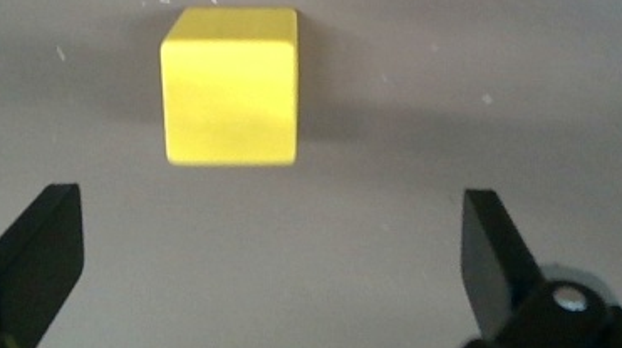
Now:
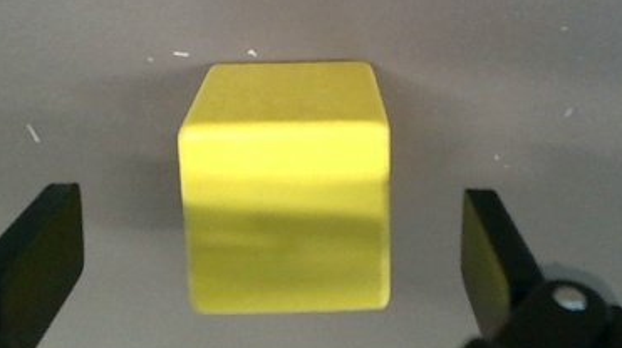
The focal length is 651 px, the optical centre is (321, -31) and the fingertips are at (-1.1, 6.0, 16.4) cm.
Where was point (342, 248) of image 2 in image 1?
[266, 121]
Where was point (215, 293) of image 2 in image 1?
[183, 148]
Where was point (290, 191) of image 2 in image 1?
[232, 84]
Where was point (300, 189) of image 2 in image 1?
[240, 84]
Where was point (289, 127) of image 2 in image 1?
[232, 44]
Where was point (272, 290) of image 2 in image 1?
[221, 146]
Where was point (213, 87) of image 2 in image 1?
[185, 22]
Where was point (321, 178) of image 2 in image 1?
[252, 76]
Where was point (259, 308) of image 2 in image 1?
[212, 158]
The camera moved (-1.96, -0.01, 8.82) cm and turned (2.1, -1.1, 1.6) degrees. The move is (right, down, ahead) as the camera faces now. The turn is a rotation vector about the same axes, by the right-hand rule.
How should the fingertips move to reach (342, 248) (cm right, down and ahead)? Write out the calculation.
Same point in image 1: (266, 121)
Lens distortion: small
Without the rotation = (266, 121) rotated by (-2.1, 1.1, -1.6) degrees = (283, 147)
Disparity in y = 147 - 248 = -101 px
Pixels from centre = 147 - (-31) = 178 px
Depth = (focal length * move down - pixels from centre * move ahead) / disparity = (651 * (-0.01) - 178 * 8.82) / (-101) = (-6.51 - 1569.96) / (-101) = -1576.47 / (-101) = 15.6 cm
Right of the camera = (x - centre x) * depth / focal length = (342 - 321) * 15.6 / 651 = 0.5 cm
Down from the camera = (y - centre y) * depth / focal length = (248 - (-31)) * 15.6 / 651 = 6.7 cm
From the fingertips = (right, down, depth) - fingertips = (0.5, 6.7, 15.6) - (-1.1, 6.0, 16.4) = (1.6, 0.7, -0.8) cm
If I closed now, would that point be between the fingertips? yes
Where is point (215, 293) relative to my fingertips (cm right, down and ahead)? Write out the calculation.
Same point in image 1: (183, 148)
Lens distortion: small
Without the rotation = (183, 148) rotated by (-2.1, 1.1, -1.6) degrees = (200, 177)
Disparity in y = 177 - 293 = -116 px
Pixels from centre = 177 - (-31) = 208 px
Depth = (focal length * move down - pixels from centre * move ahead) / disparity = (651 * (-0.01) - 208 * 8.82) / (-116) = (-6.51 - 1834.56) / (-116) = -1841.07 / (-116) = 15.9 cm
Right of the camera = (x - centre x) * depth / focal length = (215 - 321) * 15.9 / 651 = -2.6 cm
Down from the camera = (y - centre y) * depth / focal length = (293 - (-31)) * 15.9 / 651 = 7.9 cm
From the fingertips = (right, down, depth) - fingertips = (-2.6, 7.9, 15.9) - (-1.1, 6.0, 16.4) = (-1.5, 1.9, -0.5) cm
If I closed now, would that point be between the fingertips? no
